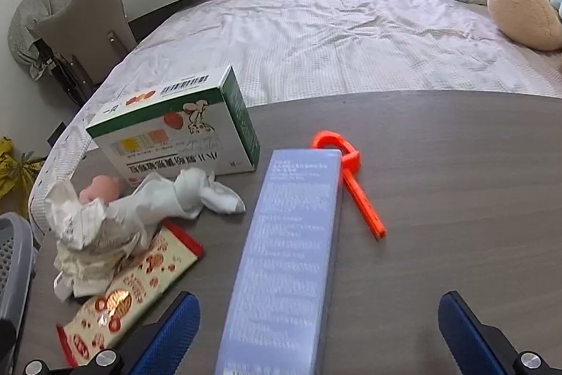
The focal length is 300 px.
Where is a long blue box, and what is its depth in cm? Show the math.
Position in the image: (283, 276)
Edge pixels: (236, 274), (328, 290)
Size in the image = sqrt((328 - 236)^2 + (290 - 274)^2) = 93 px
True size ≈ 4.5 cm
Distance = focal length * true size / size in the image = 300 * 4.5 / 93 = 14.5 cm
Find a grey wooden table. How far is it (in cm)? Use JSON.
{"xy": [510, 204], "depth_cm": 17.8}
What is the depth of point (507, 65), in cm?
46.5
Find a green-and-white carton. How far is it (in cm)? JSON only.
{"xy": [183, 128], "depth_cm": 18.2}
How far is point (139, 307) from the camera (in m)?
0.16
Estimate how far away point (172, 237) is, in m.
0.19
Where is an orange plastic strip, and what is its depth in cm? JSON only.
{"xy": [355, 189], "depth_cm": 19.1}
